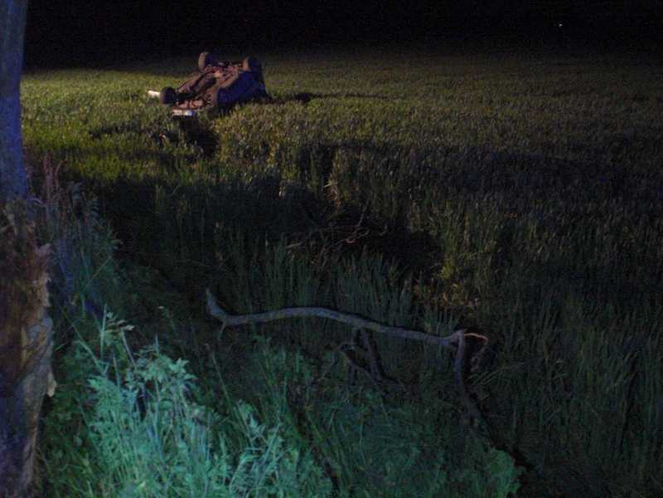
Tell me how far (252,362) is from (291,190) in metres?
2.47

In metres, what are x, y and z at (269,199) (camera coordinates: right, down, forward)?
(-0.38, -0.31, 4.71)

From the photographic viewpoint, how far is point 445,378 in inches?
114

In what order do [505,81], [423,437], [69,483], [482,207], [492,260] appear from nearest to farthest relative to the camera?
[69,483], [423,437], [492,260], [482,207], [505,81]

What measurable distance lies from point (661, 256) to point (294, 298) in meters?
1.91

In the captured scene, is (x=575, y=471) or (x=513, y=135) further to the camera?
(x=513, y=135)

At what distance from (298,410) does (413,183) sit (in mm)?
3394

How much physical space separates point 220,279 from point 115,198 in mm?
1314

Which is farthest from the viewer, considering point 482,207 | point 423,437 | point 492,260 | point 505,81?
point 505,81

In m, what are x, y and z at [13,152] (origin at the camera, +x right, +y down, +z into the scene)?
(-1.58, -0.48, 3.76)

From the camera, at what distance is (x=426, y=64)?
25.2m

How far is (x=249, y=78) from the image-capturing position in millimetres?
12203

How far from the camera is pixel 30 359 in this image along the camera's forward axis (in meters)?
1.78

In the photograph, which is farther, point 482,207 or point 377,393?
point 482,207

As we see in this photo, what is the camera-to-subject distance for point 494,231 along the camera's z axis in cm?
420

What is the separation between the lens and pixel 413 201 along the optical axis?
16.9ft

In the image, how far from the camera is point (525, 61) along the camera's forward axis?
995 inches

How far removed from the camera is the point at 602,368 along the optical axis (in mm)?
2617

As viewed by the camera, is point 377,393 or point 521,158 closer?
point 377,393

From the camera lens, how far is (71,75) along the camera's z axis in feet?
76.6

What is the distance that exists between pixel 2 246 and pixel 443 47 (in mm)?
32141

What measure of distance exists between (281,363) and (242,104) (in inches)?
375

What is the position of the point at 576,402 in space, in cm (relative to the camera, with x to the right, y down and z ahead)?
(86, 54, 267)
